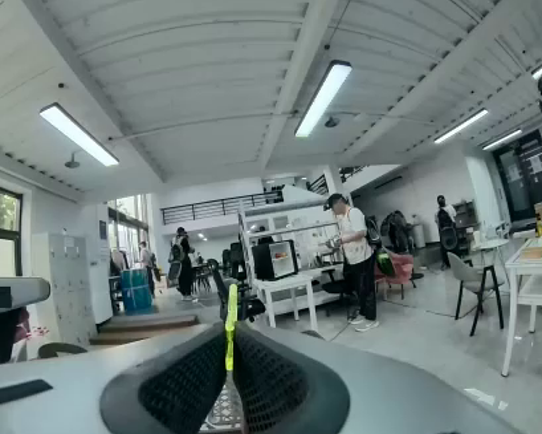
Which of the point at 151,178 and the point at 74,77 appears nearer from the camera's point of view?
the point at 74,77

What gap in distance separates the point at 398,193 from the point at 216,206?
504.4 centimetres

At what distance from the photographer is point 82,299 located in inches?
85.52

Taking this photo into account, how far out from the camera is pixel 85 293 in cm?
226.4

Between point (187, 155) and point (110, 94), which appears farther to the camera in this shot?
point (187, 155)

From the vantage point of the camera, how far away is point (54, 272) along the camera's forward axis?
173.1 cm

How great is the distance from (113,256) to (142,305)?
1.542 meters

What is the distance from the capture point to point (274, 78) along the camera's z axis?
1939 millimetres

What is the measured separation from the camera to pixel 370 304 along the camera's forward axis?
7.672ft

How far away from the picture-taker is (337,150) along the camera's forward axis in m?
4.097

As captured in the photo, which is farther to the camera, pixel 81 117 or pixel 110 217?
pixel 110 217

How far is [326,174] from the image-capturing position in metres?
4.166

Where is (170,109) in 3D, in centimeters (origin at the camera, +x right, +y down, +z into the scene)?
(-108.0, -123.0, 192.0)

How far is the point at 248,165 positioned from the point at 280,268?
2.181 meters

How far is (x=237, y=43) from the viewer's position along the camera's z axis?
1406 millimetres

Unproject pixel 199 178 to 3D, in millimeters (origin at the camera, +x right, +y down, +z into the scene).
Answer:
(-1337, -746, 3602)

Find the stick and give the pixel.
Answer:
(229,331)

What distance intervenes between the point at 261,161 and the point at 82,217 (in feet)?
12.696
